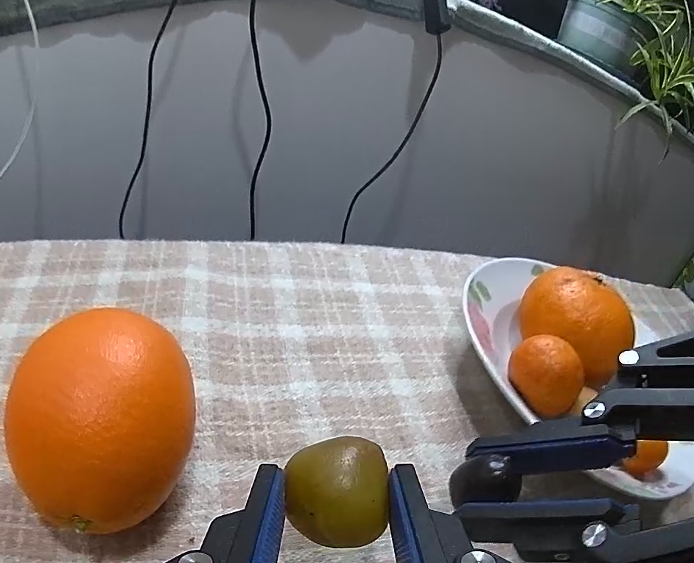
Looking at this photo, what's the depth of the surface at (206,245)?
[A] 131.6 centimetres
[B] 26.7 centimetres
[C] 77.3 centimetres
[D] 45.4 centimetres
[B] 26.7 centimetres
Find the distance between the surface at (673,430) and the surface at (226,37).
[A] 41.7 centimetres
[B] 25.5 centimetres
[A] 41.7 centimetres
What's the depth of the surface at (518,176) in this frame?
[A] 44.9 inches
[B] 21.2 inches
[B] 21.2 inches
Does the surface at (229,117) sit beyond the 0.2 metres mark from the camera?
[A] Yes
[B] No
[A] Yes
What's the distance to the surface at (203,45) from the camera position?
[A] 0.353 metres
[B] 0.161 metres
[A] 0.353 metres
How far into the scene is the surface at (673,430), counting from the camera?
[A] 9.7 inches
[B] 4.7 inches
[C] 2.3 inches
[B] 4.7 inches
